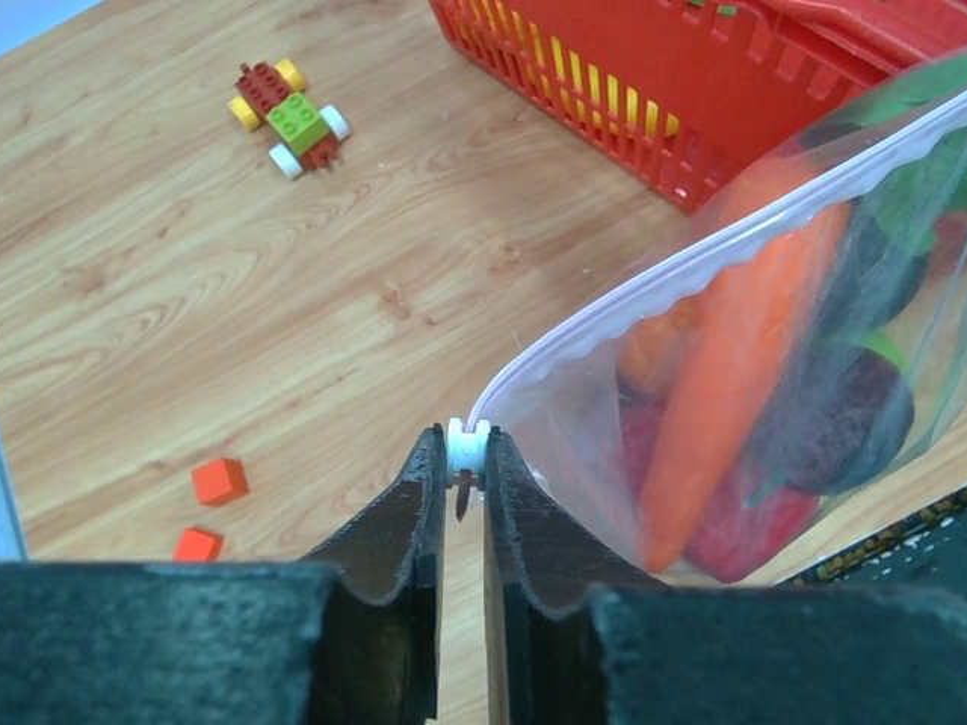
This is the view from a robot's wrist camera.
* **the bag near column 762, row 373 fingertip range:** 12 centimetres.
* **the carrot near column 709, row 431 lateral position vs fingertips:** Right: 8 centimetres.
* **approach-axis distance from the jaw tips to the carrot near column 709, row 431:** 5 centimetres.
